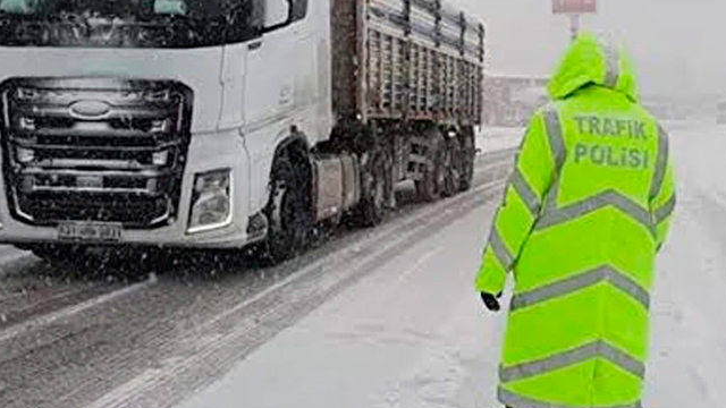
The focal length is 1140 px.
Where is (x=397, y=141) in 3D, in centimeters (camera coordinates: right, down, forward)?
(49, -90, 1619)

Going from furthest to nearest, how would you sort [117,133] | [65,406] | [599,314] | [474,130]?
[474,130] > [117,133] > [65,406] > [599,314]

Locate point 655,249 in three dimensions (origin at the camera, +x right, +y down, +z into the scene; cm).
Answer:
(100, 16, 389)

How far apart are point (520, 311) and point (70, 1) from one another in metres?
6.89

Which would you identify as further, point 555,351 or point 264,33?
point 264,33

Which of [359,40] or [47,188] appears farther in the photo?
[359,40]

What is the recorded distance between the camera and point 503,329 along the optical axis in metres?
7.84

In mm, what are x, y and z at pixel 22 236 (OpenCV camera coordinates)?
(-2864, 269, 9706)

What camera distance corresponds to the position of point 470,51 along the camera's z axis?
21.9 m

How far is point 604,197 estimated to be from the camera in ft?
12.0

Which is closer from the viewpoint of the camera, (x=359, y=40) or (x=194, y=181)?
(x=194, y=181)

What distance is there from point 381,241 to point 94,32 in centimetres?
470

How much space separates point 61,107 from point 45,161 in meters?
0.48

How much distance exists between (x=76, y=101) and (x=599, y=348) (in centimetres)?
662

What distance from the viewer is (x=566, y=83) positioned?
3765mm

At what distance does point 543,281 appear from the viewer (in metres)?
3.67

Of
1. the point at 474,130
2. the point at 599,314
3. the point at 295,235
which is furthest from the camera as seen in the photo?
the point at 474,130

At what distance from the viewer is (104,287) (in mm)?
9794

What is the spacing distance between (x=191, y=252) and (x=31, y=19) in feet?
10.9

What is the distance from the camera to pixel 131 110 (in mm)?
9312

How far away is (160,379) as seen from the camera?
6.41m

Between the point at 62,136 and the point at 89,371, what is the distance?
3.30m

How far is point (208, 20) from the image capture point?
951cm
